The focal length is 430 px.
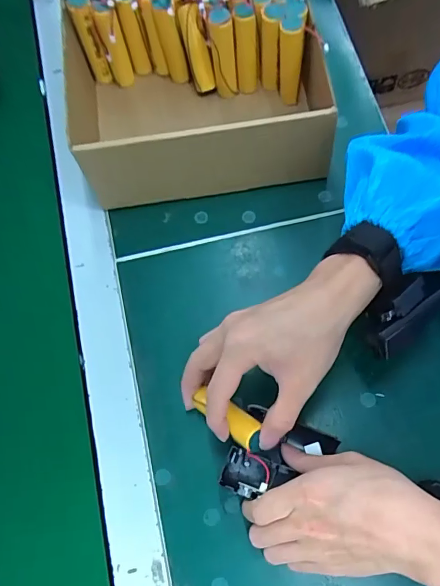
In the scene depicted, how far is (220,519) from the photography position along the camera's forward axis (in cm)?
31.0

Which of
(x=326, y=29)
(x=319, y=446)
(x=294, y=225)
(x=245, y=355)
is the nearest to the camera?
(x=245, y=355)

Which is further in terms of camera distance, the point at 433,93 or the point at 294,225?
the point at 294,225

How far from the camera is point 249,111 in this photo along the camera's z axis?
523 millimetres

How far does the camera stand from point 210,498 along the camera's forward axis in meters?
0.318

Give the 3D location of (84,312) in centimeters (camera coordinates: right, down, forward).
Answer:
(-12.0, 2.4, 41.1)

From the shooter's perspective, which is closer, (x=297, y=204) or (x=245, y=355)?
(x=245, y=355)

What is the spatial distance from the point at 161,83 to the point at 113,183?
0.161 metres

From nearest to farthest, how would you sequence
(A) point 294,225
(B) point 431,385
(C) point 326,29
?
(B) point 431,385, (A) point 294,225, (C) point 326,29

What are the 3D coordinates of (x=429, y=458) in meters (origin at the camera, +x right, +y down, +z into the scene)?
(0.172, 0.135, 0.312)

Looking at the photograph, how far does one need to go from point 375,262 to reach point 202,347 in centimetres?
13.7

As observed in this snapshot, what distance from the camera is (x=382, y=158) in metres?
0.315

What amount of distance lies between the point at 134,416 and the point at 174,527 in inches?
3.86

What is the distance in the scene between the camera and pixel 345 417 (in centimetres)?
33.6

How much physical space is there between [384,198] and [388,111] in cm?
66.4

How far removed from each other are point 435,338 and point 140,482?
0.920 feet

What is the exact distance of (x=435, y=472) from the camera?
304 mm

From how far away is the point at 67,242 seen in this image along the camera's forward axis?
452 millimetres

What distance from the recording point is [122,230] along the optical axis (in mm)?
450

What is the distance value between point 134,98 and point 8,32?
0.291m

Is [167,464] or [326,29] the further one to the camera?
[326,29]

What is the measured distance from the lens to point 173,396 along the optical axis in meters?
0.365

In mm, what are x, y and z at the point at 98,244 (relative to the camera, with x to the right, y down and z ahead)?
(-112, -38, 446)
